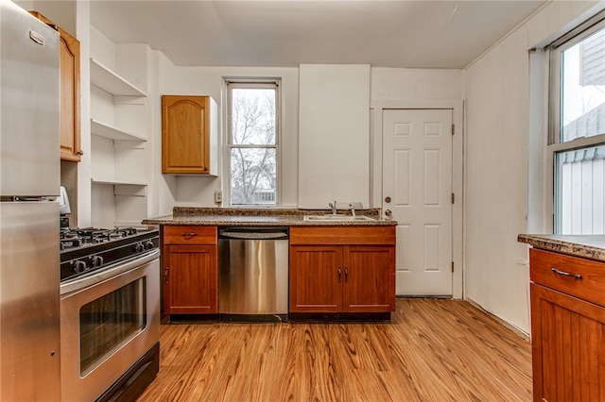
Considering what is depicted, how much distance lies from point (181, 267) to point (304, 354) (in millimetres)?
1240

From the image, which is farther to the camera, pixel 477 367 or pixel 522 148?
pixel 522 148

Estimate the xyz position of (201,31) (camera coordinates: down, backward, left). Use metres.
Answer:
(-1.44, -2.56, 0.85)

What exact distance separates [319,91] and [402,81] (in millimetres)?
910

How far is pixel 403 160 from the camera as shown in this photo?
3271 mm

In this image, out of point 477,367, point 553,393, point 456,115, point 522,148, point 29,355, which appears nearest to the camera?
point 29,355

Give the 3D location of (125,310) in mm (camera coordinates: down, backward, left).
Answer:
(564, -1548, 908)

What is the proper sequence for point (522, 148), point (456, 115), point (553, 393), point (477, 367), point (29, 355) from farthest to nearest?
point (456, 115), point (522, 148), point (477, 367), point (553, 393), point (29, 355)

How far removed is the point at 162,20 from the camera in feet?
7.84

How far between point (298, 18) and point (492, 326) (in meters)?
2.98

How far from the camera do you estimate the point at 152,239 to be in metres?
1.81

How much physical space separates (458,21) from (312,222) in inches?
77.6

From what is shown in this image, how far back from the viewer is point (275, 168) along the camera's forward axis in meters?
3.33

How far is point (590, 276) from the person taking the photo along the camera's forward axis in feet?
3.62

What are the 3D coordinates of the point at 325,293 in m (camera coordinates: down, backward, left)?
(0.78, -2.57, -0.20)

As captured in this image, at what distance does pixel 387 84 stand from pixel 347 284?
216cm

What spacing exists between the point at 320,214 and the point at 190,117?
1.62 metres

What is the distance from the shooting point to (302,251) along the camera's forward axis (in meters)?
2.57

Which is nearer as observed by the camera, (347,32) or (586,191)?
(586,191)

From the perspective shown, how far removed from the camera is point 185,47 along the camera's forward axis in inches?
111

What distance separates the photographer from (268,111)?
3342mm

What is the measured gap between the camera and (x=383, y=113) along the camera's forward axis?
3.25 m

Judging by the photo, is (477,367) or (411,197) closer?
(477,367)
